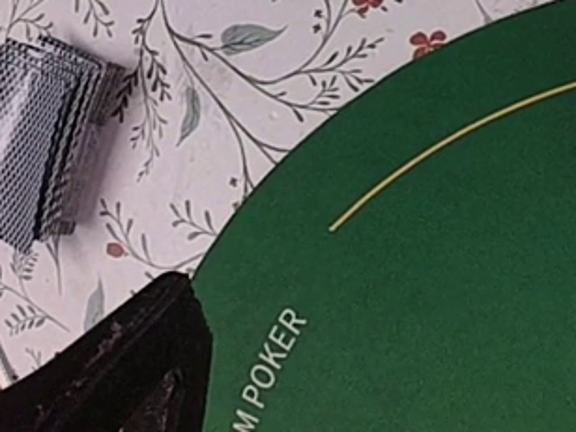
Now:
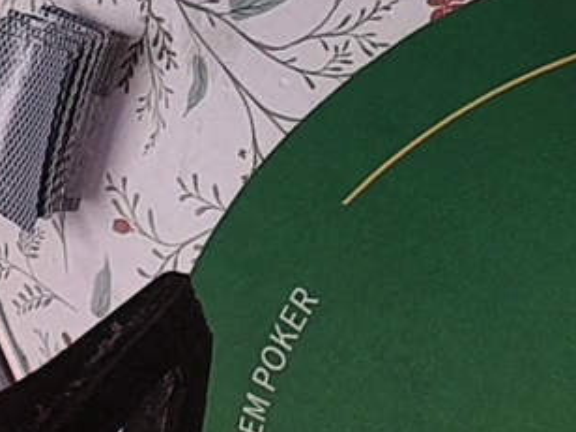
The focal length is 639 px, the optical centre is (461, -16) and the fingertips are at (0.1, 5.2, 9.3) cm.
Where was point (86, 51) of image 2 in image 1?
[84, 81]
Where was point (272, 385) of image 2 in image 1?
[262, 402]
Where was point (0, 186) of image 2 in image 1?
out of view
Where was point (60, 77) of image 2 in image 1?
[58, 106]
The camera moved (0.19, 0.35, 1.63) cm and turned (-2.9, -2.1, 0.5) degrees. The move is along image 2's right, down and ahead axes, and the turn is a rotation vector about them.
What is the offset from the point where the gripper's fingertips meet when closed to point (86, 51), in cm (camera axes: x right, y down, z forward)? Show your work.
In image 1: (84, 81)
Lens distortion: too large to triangulate
Estimated depth: about 24.5 cm
Right of the camera: about -16.3 cm
Down from the camera: about 2.9 cm
From the fingertips = (right, down, depth) - fingertips = (-16.3, 2.9, 24.5) - (0.1, 5.2, 9.3) = (-16.4, -2.3, 15.2) cm
Is that point where the fingertips would close? no
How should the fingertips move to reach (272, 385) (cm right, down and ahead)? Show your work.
In image 1: (262, 402)
Lens distortion: too large to triangulate
Estimated depth: about 20.7 cm
Right of the camera: about -7.3 cm
Down from the camera: about 15.5 cm
From the fingertips = (right, down, depth) - fingertips = (-7.3, 15.5, 20.7) - (0.1, 5.2, 9.3) = (-7.4, 10.3, 11.4) cm
Is that point where the fingertips would close? no
